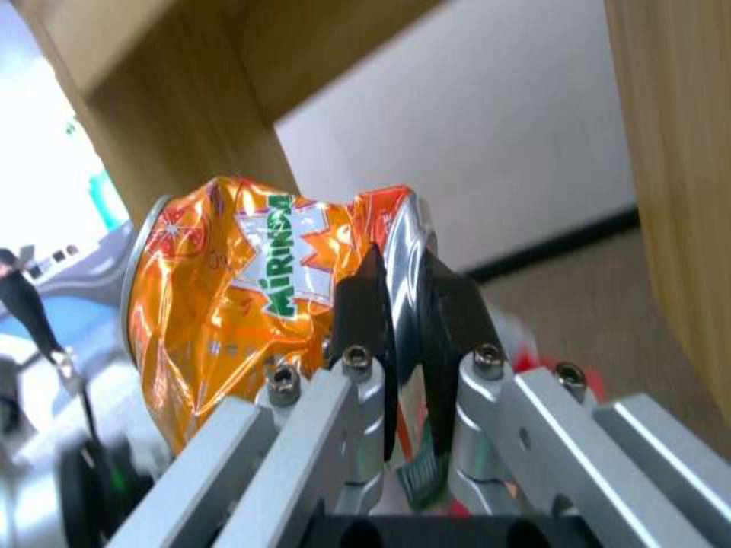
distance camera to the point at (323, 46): 68.1 centimetres
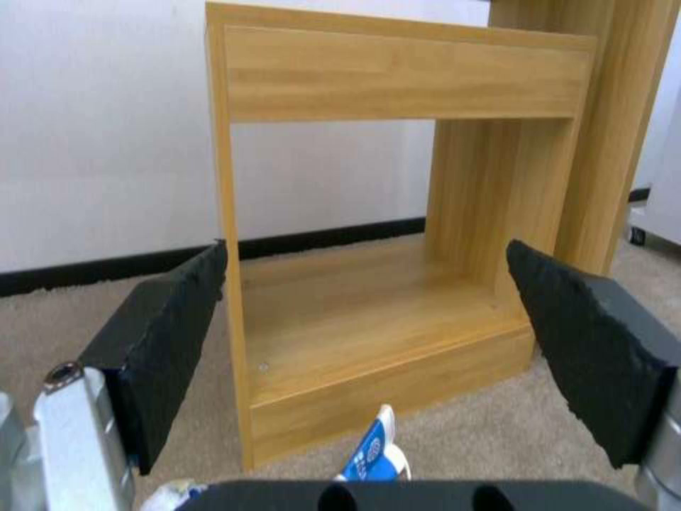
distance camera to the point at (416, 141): 116.2 centimetres
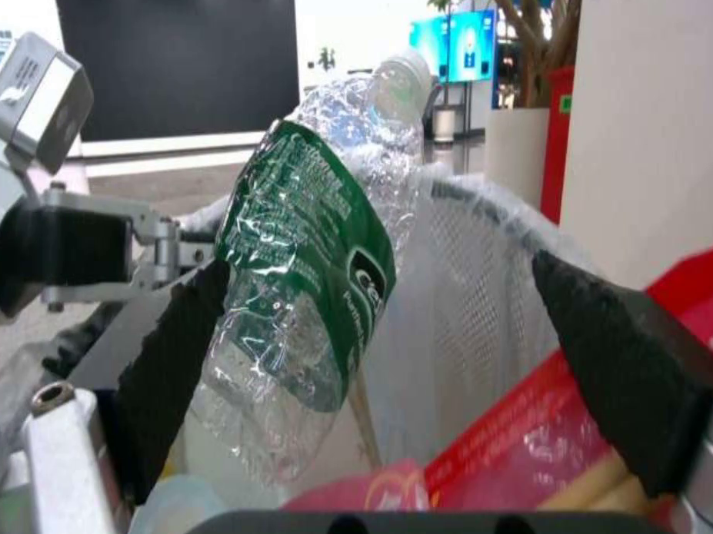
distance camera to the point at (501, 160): 149.9 centimetres
